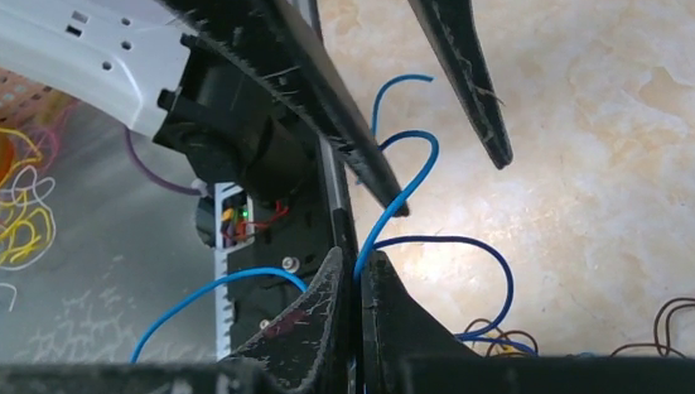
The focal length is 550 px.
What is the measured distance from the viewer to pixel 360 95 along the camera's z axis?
494 mm

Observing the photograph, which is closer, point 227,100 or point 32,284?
point 227,100

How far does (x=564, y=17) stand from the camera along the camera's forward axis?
1.374 feet

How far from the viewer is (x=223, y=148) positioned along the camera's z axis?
1.233 ft

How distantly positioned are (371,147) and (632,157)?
0.278 m

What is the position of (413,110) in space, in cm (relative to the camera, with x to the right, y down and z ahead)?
(5.6, -7.3, 45.8)

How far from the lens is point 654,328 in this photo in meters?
0.302

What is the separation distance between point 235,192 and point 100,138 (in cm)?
25.2

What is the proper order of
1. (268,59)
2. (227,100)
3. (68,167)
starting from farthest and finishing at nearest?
(68,167) → (227,100) → (268,59)

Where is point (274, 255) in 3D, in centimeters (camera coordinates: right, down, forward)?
(-5.9, 4.8, 45.3)

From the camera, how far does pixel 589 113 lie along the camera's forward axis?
1.233 ft

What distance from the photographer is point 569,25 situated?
1.359ft

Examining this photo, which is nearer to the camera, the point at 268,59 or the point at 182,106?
the point at 268,59

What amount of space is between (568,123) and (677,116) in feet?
0.229

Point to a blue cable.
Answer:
[397, 202]

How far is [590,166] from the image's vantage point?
361mm

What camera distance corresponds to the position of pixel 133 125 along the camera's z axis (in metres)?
0.363

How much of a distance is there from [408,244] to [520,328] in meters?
0.104
